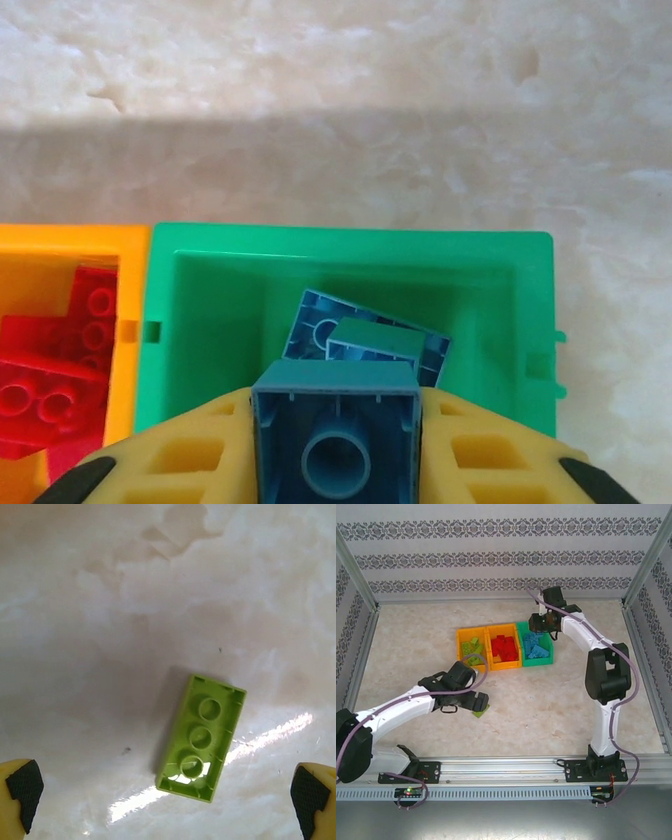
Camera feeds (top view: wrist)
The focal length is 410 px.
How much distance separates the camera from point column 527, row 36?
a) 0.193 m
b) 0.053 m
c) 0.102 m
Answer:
a
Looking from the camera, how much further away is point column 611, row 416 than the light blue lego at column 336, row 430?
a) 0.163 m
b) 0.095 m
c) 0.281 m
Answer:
b
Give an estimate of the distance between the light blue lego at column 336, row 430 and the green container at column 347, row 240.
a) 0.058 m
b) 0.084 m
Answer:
a
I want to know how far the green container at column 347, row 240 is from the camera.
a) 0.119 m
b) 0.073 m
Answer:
a
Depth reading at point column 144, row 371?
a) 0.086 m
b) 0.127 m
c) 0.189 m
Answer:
b
